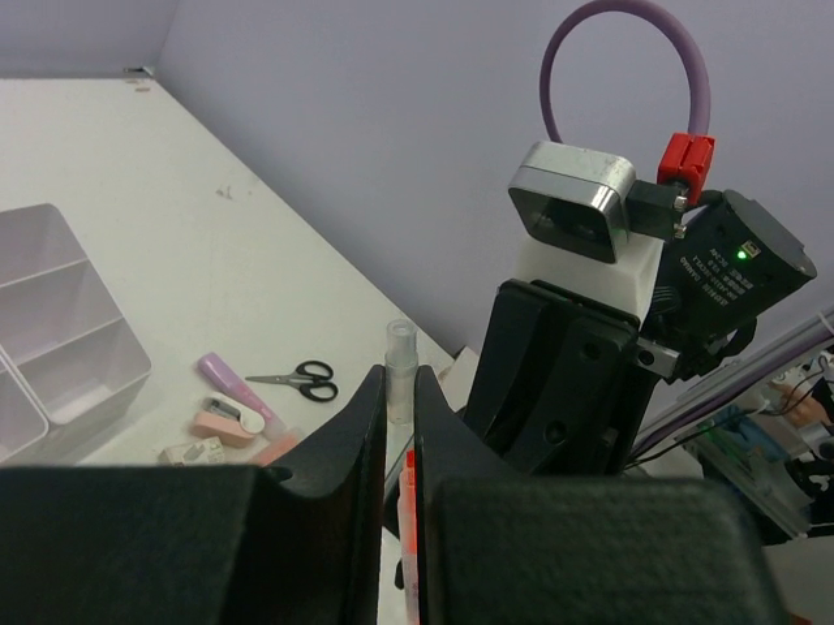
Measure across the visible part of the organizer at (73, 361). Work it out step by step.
Real size ≈ 16.8 cm
Edges: (75, 240), (75, 445)
Size in pixels = 445 - 240 = 205 px
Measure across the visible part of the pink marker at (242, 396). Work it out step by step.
Real size ≈ 11.8 cm
Edges: (202, 357), (281, 435)
Size in pixels = sqrt((281 - 202)^2 + (435 - 357)^2) = 111 px
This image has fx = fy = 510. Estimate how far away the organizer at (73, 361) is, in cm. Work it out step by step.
Distance from the camera = focal length * real size / size in pixels = 510 * 16.8 / 205 = 41.8 cm
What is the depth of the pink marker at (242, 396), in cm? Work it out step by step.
Distance from the camera = focal length * real size / size in pixels = 510 * 11.8 / 111 = 54.2 cm
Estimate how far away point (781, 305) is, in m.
0.664
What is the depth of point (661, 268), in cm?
24.8
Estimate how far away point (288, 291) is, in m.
0.712
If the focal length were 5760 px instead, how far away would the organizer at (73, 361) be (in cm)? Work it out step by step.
Distance from the camera = focal length * real size / size in pixels = 5760 * 16.8 / 205 = 472.0 cm
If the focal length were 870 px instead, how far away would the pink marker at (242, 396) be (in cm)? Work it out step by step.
Distance from the camera = focal length * real size / size in pixels = 870 * 11.8 / 111 = 92.5 cm
